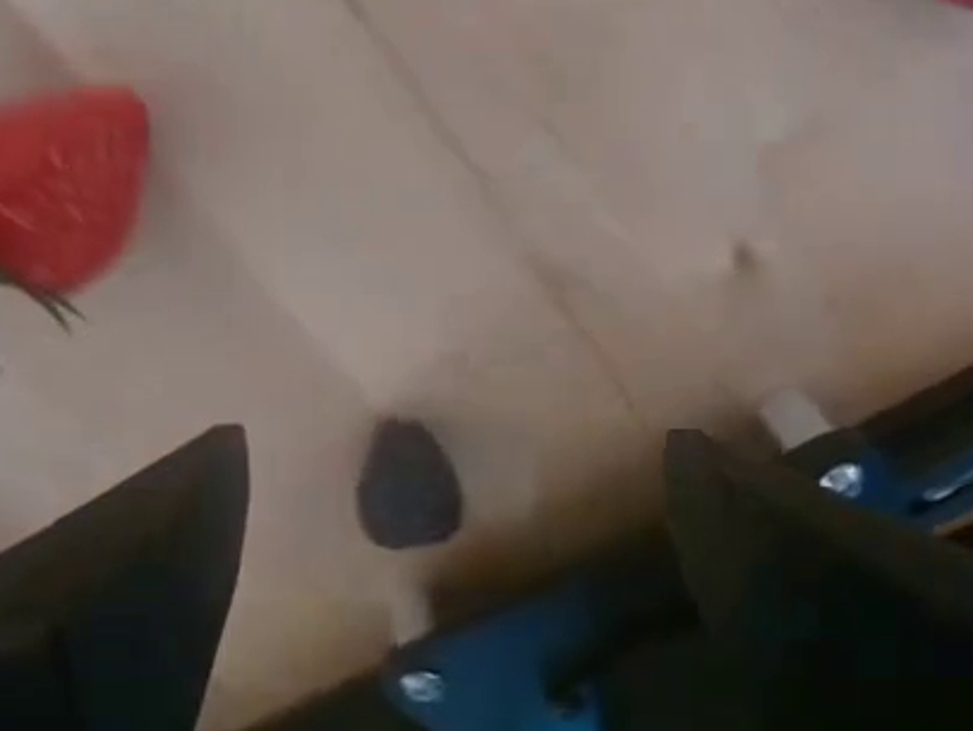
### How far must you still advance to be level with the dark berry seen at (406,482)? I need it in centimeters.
6.4

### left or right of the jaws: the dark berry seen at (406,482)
left

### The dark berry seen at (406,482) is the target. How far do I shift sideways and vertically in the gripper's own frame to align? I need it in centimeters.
left by 1.0, then down by 3.9

